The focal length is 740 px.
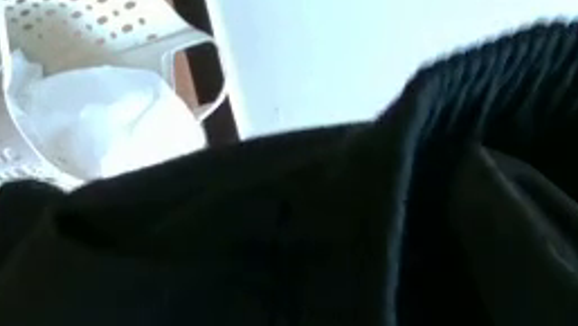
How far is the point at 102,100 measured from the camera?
117.3 centimetres

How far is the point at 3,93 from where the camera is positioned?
93.4cm

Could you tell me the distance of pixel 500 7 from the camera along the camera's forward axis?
1.461 metres

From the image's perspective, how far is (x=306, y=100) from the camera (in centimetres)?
169.0

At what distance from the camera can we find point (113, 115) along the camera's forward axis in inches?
44.52

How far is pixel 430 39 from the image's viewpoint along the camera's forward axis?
1.534 m

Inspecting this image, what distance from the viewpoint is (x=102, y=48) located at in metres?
1.332

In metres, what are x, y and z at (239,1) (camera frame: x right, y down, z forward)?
(-0.120, -0.375, 1.737)

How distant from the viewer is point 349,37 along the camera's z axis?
5.299 feet

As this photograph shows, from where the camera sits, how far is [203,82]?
1812mm
